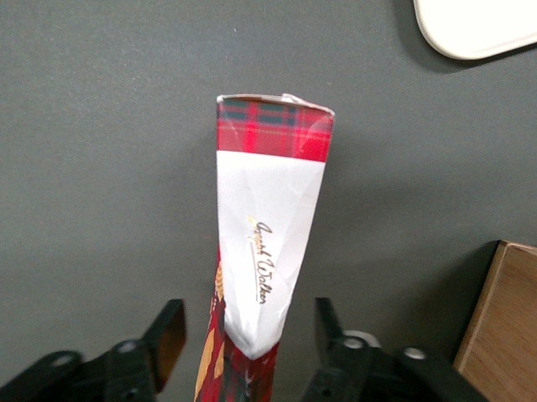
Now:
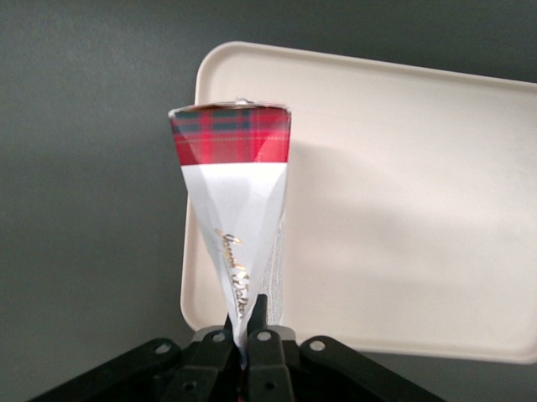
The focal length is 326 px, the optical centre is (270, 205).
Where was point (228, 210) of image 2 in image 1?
moved
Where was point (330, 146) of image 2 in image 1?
out of view
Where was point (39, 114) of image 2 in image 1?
out of view
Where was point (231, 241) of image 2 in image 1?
moved
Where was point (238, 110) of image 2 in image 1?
moved
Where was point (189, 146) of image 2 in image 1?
moved
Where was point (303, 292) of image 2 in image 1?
out of view
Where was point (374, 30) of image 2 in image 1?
out of view
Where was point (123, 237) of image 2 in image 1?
out of view
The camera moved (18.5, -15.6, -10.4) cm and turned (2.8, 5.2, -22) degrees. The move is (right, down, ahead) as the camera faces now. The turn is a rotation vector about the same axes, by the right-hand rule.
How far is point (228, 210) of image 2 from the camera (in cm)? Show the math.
Same point in image 1: it moved, so can't triangulate
Depth by eye ≈ 12.0 cm
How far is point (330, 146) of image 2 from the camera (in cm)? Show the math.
Same point in image 1: out of view, so can't triangulate
Depth by eye ≈ 28.9 cm
